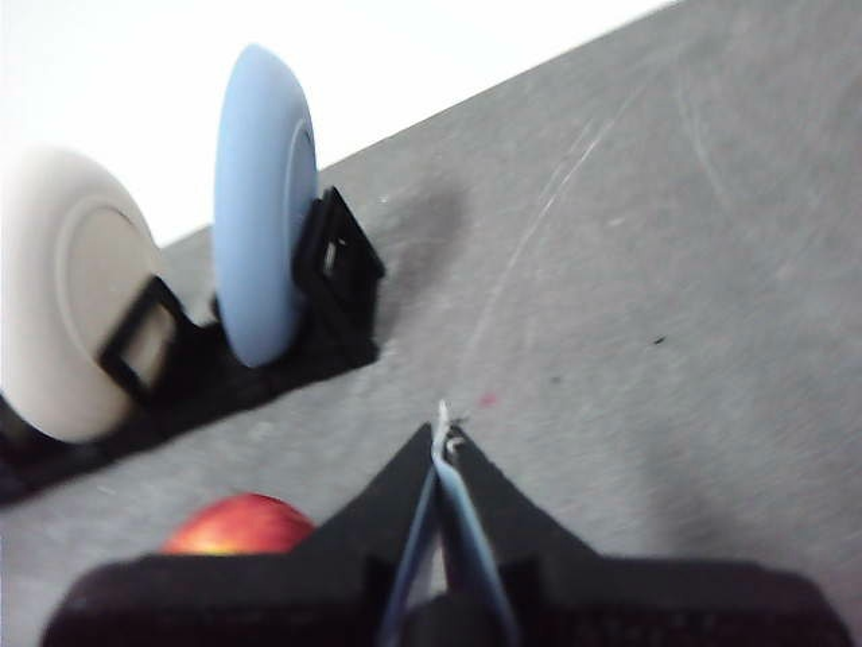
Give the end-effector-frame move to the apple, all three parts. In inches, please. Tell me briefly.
3 inches to the left, 3 inches down and 3 inches forward in the gripper frame.

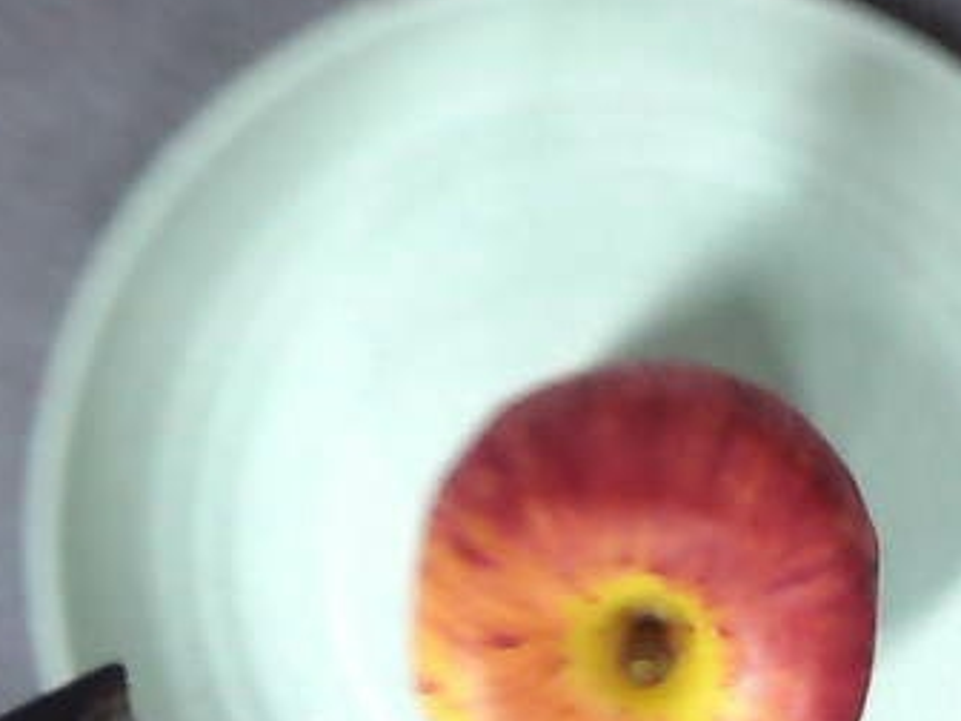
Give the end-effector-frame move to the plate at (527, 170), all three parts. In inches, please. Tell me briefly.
0 inches to the left, 1 inch up and 4 inches forward in the gripper frame.

